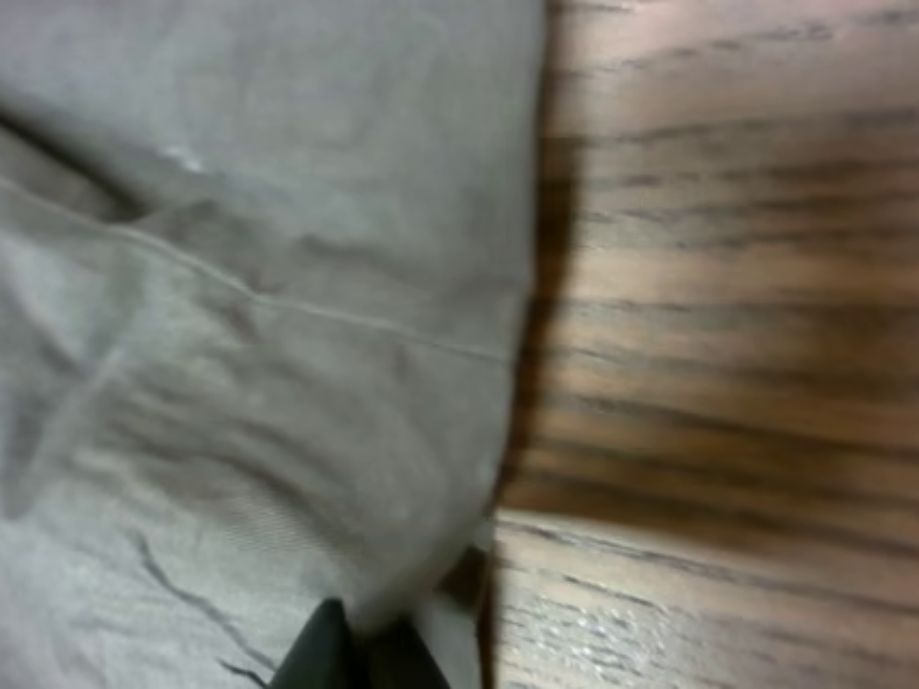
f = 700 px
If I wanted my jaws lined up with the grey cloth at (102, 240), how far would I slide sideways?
Left 4.8 cm
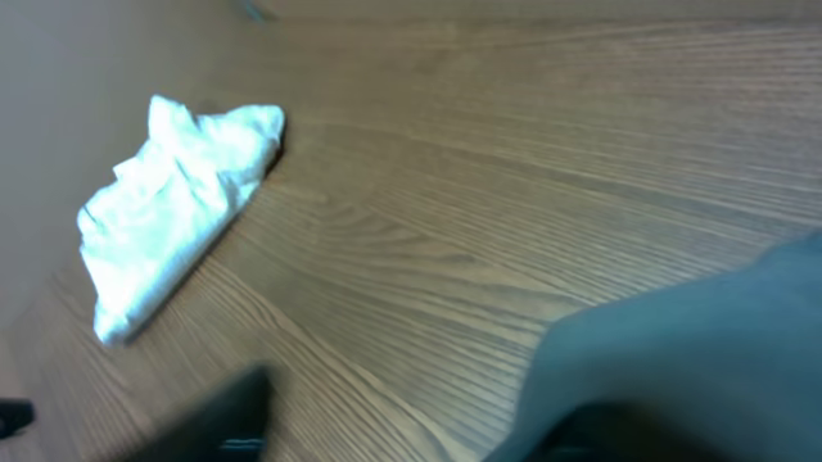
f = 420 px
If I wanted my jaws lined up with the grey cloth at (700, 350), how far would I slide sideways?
Right 16.6 cm
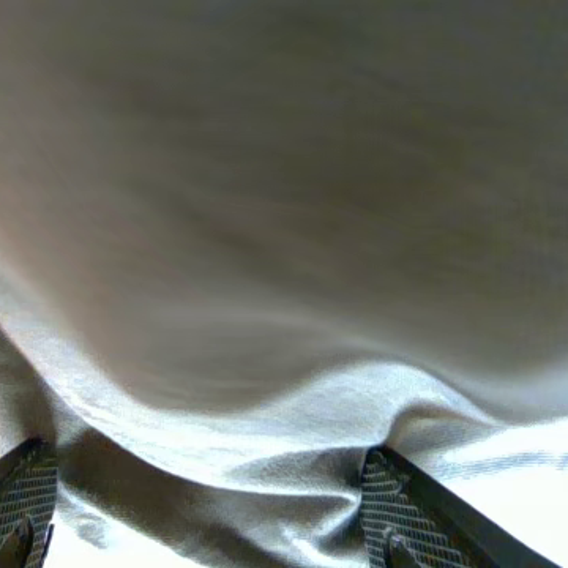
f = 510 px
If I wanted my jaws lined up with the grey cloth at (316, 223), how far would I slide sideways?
Right 1.7 cm
